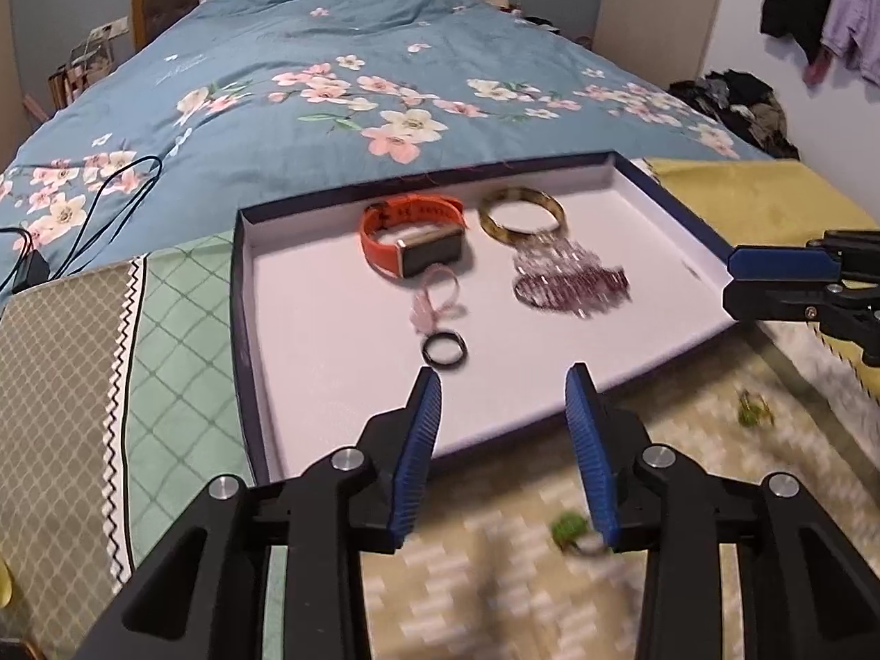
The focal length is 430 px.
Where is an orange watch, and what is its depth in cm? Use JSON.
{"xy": [410, 255], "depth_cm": 23.7}
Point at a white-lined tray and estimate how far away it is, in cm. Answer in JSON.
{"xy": [325, 336], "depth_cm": 20.9}
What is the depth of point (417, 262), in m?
0.242
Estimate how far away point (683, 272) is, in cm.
28.7
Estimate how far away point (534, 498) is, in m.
0.162
